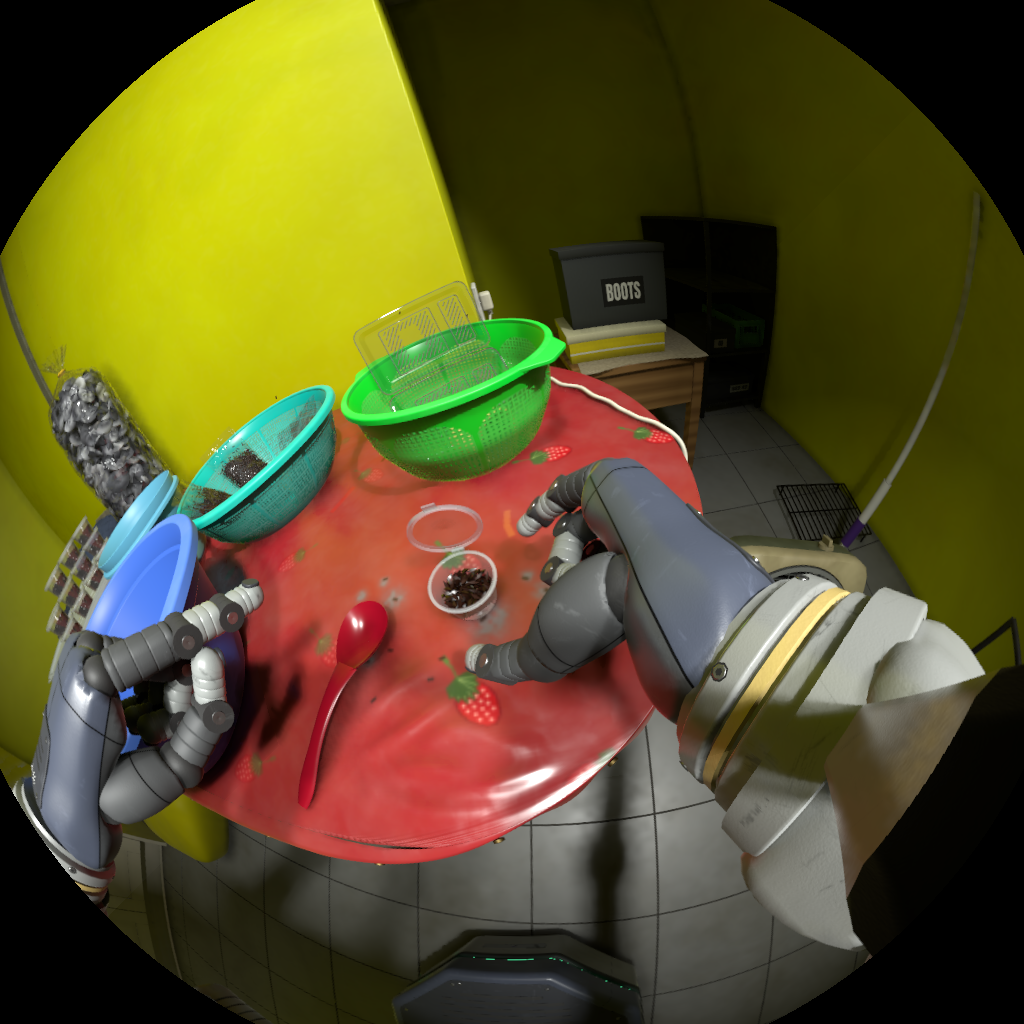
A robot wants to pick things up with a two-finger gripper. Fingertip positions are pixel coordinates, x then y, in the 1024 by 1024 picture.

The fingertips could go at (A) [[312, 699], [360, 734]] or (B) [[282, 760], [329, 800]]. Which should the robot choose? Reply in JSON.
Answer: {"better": "A", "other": "off_balance"}

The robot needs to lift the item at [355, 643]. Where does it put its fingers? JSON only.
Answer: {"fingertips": [[325, 677], [371, 701]]}

